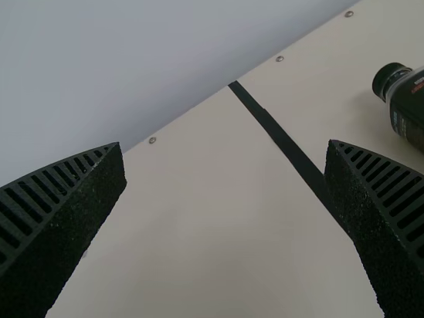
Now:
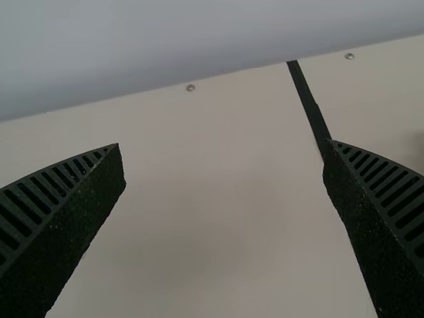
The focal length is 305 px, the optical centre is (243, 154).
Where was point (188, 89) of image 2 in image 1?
[151, 142]
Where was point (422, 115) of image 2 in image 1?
[356, 80]
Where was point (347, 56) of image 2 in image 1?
[277, 60]
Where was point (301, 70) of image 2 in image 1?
[243, 87]
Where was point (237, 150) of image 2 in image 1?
[209, 176]
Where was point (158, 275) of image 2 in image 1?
[171, 317]
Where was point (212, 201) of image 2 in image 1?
[200, 229]
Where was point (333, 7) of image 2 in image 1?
[249, 25]
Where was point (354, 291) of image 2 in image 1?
[350, 254]
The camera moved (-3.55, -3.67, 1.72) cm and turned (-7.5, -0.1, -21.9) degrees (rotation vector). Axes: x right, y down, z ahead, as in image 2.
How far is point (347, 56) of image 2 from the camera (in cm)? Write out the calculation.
Same point in image 1: (277, 60)
Lens distortion: small
With the camera's turn undone = (277, 60) rotated by (7.5, 0.1, 21.9) degrees = (321, 36)
Parallax in x = 321 - 347 = -26 px
Pixels from centre = 321 - 243 = 78 px
Depth = (focal length * move right - pixels from centre * move ahead) / parallax = (305 * (-3.55) - 78 * 1.72) / (-26) = (-1082.75 - 134.16) / (-26) = -1216.91 / (-26) = 46.8 cm
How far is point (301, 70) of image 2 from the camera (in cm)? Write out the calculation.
Same point in image 1: (243, 87)
Lens distortion: small
With the camera's turn undone = (243, 87) rotated by (7.5, 0.1, 21.9) degrees = (277, 50)
Parallax in x = 277 - 301 = -24 px
Pixels from centre = 277 - 243 = 34 px
Depth = (focal length * move right - pixels from centre * move ahead) / parallax = (305 * (-3.55) - 34 * 1.72) / (-24) = (-1082.75 - 58.48) / (-24) = -1141.23 / (-24) = 47.6 cm
